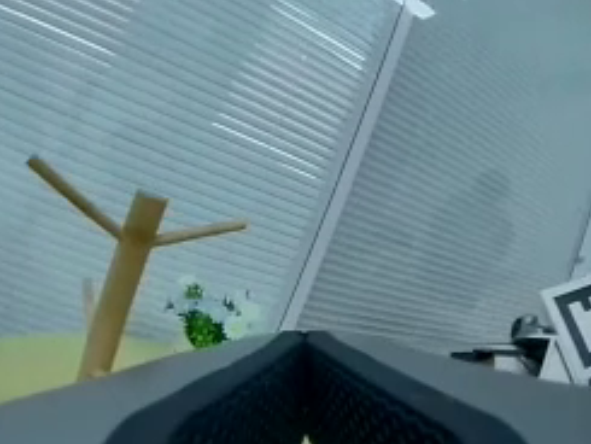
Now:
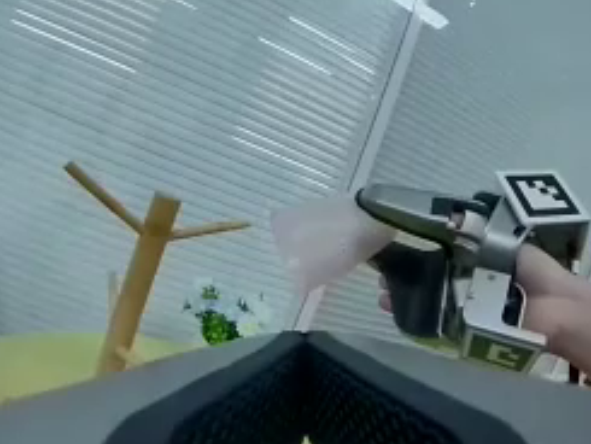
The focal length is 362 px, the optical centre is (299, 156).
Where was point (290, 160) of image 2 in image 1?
[276, 153]
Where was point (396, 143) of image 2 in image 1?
[385, 136]
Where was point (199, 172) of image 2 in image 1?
[181, 162]
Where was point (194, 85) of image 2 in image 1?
[176, 74]
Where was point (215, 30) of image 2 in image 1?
[199, 16]
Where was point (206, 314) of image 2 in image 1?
[190, 314]
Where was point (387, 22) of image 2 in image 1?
[376, 15]
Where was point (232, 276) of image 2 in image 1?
[217, 272]
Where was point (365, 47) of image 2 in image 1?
[353, 39]
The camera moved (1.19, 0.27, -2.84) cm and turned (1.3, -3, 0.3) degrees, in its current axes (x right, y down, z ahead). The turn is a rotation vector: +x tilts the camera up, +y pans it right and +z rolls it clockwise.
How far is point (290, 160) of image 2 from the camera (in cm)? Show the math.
Same point in image 1: (276, 153)
Lens distortion: small
Corrected for the turn = (276, 153) rotated by (-1.3, 3, -0.3) degrees = (295, 161)
Shift in x = 295 − 290 = 5 px, too small to triangulate
Depth by eye ≈ 76.7 cm
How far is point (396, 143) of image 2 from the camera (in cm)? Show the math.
Same point in image 1: (385, 136)
Lens distortion: small
Corrected for the turn = (385, 136) rotated by (-1.3, 3, -0.3) degrees = (405, 144)
Shift in x = 405 − 396 = 9 px, too small to triangulate
Depth by eye ≈ 83.1 cm
